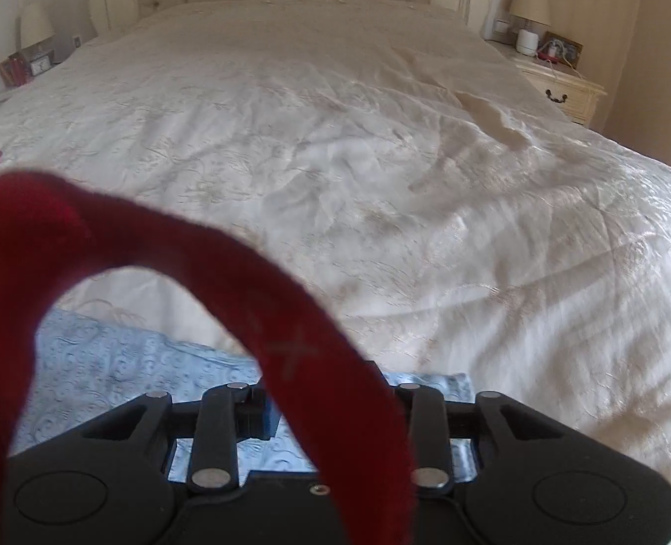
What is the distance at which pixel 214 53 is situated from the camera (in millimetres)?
847

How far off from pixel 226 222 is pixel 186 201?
0.066 meters

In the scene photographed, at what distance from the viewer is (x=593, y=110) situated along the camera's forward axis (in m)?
1.251

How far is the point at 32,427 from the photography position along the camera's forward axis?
195mm

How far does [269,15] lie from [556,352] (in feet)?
4.276

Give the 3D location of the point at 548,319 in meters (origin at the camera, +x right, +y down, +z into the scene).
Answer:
(0.165, 0.035, 0.251)

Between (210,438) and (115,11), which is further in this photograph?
(115,11)

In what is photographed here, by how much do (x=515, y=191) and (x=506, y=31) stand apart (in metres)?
1.594

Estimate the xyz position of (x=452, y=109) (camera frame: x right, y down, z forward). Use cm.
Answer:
(20.0, -27.8, 56.2)

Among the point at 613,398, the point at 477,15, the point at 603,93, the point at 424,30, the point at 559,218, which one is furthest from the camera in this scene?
the point at 477,15

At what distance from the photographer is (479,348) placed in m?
0.259

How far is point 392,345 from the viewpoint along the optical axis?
0.881 feet

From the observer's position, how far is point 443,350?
0.264 metres

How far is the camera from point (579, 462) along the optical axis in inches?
2.10

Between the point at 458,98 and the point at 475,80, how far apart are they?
18.8 cm

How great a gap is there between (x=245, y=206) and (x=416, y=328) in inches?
8.62

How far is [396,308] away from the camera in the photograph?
288mm

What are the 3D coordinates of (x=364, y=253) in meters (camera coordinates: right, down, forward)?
(0.026, -0.017, 0.327)

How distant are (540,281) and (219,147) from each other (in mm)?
420

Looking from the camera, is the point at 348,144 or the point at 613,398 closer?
the point at 613,398

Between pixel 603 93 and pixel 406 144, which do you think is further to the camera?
pixel 603 93

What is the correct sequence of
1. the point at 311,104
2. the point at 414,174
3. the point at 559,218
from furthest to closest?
the point at 311,104, the point at 414,174, the point at 559,218

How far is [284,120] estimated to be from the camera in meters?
0.525
